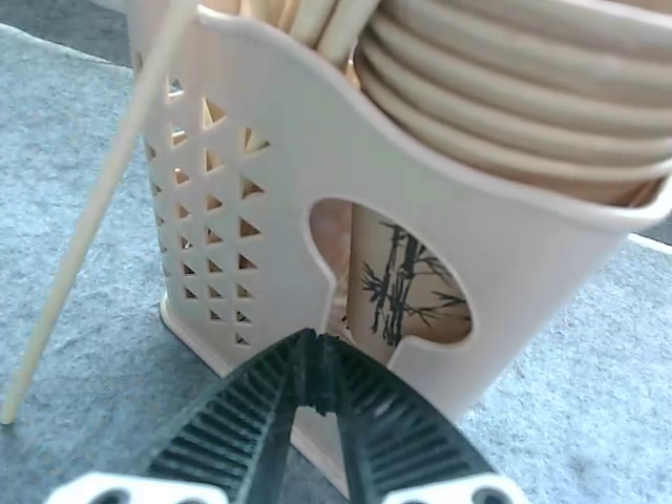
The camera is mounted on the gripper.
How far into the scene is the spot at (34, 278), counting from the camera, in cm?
Approximately 22.6 cm
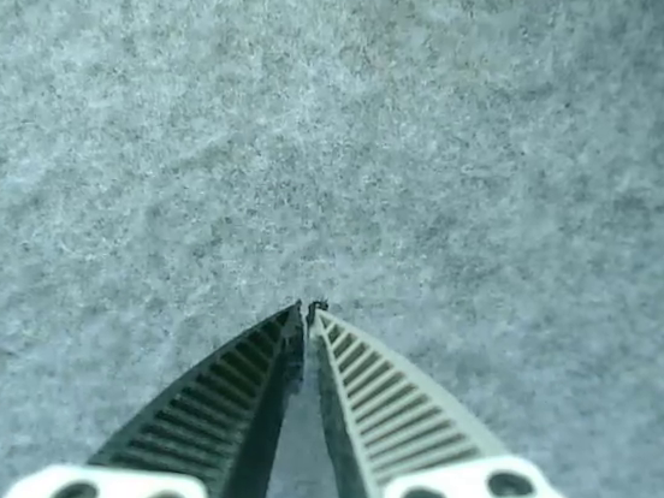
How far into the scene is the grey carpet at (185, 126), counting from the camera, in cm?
Approximately 14.2 cm
